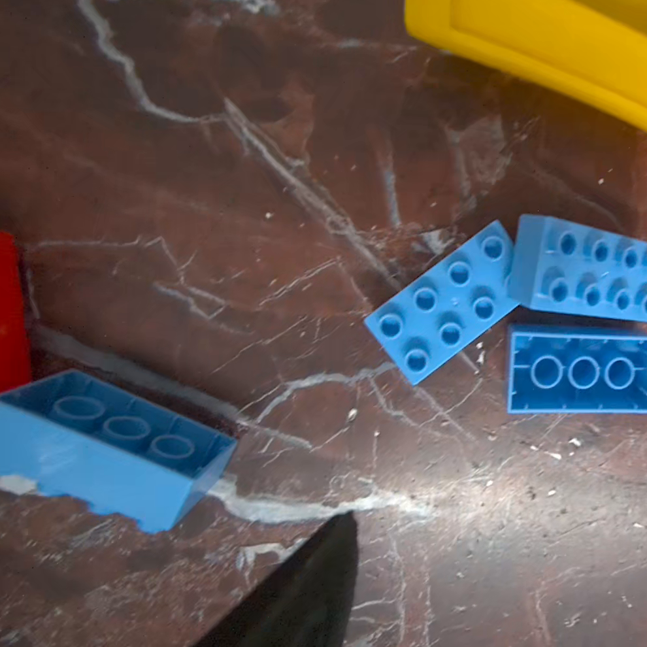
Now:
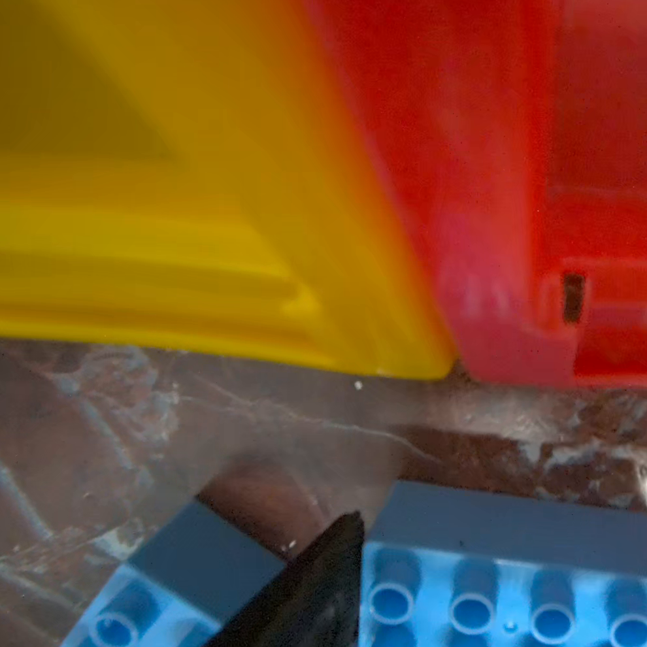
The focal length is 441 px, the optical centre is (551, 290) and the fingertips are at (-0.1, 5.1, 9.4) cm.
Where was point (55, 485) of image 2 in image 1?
[417, 193]
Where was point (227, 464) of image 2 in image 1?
[520, 207]
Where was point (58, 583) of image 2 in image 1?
[387, 258]
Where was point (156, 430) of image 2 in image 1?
[490, 176]
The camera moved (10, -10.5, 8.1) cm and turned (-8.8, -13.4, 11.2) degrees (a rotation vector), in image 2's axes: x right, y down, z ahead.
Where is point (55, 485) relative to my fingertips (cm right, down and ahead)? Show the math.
Same point in image 1: (417, 193)
Lens distortion: small
With the camera's turn undone = (417, 193) rotated by (8.8, 13.4, -11.2) degrees = (498, 144)
Shift in x = 498 - 55 = 443 px
Pixels from centre = 498 - 551 = -53 px
Depth = (focal length * move right - pixels from centre * move ahead) / shift = (441 * 10 - (-53) * 8.1) / 443 = (4410 - (-429.3)) / 443 = 4839.3 / 443 = 10.9 cm
Right of the camera ~ -12.3 cm
Down from the camera ~ 4.5 cm
Offset = (right, down, depth) - fingertips = (-12.3, 4.5, 10.9) - (-0.1, 5.1, 9.4) = (-12.2, -0.6, 1.5) cm
Between the fingers? no
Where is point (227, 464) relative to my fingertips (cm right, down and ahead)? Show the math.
Same point in image 1: (520, 207)
Lens distortion: small
With the camera's turn undone = (520, 207) rotated by (8.8, 13.4, -11.2) degrees = (601, 131)
Shift in x = 601 - 227 = 374 px
Pixels from centre = 601 - 551 = 50 px
Depth = (focal length * move right - pixels from centre * move ahead) / shift = (441 * 10 - 50 * 8.1) / 374 = (4410 - 405) / 374 = 4005 / 374 = 10.7 cm
Right of the camera ~ -7.9 cm
Down from the camera ~ 4.0 cm
Offset = (right, down, depth) - fingertips = (-7.9, 4.0, 10.7) - (-0.1, 5.1, 9.4) = (-7.8, -1.1, 1.3) cm
Between the fingers? no
